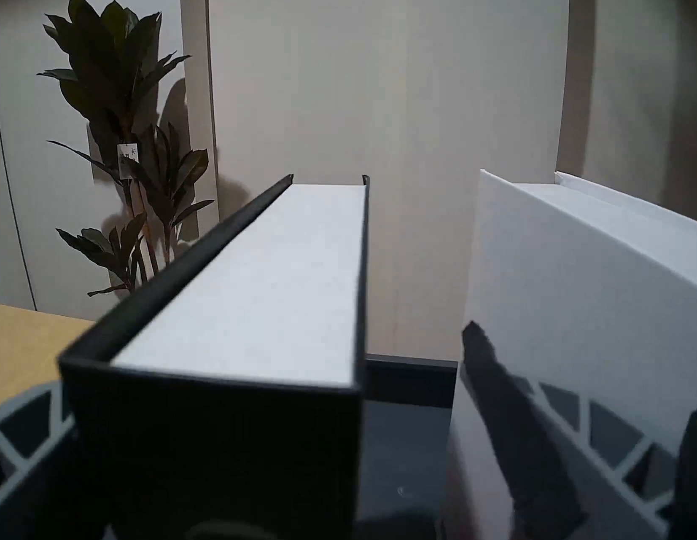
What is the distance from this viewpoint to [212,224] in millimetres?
1699

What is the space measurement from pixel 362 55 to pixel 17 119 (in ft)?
5.75

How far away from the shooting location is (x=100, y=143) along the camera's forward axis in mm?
1307

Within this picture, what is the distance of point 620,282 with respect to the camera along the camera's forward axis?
0.10m

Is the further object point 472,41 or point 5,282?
point 5,282

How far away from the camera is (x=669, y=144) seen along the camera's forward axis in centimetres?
136.8

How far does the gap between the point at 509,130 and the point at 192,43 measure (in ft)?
3.85

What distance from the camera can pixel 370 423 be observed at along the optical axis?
0.41 meters

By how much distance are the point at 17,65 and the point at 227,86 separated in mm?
1177

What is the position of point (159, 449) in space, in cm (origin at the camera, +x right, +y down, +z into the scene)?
(-2.6, 2.5, 5.4)

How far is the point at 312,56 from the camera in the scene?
1481mm

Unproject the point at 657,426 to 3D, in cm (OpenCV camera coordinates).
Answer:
(5.9, 3.0, 7.2)

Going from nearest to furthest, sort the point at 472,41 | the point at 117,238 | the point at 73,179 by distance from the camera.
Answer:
1. the point at 472,41
2. the point at 117,238
3. the point at 73,179

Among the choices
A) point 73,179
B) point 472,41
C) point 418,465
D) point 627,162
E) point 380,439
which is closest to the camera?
point 418,465

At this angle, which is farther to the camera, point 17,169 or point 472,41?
point 17,169

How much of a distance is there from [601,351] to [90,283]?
7.786 feet

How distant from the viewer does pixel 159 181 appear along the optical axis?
1.47 meters

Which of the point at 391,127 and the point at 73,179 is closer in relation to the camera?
the point at 391,127

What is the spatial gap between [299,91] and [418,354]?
3.690 ft

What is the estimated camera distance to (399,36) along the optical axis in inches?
55.22

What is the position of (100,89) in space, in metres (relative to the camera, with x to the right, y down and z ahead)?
(-0.806, -0.586, 1.199)

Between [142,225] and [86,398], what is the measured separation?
1548 millimetres

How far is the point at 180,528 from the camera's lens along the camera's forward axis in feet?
0.19
